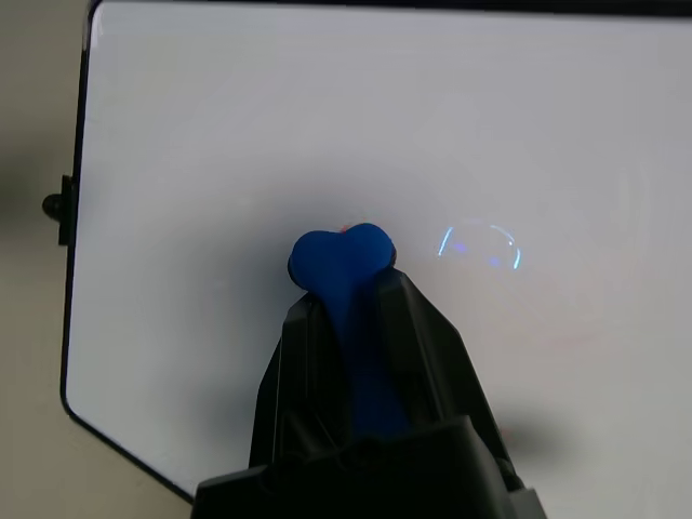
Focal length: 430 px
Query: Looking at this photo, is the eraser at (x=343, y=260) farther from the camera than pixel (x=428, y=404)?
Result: Yes
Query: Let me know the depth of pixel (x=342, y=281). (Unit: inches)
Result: Pixel (x=342, y=281) sits about 4.8in away.
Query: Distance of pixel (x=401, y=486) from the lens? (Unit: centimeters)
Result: About 6.1cm.
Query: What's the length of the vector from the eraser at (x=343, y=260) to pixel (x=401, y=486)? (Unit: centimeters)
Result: They're about 7.1cm apart.
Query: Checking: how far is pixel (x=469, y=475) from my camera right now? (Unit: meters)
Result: Roughly 0.059m.
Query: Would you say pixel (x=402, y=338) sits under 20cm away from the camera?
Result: Yes
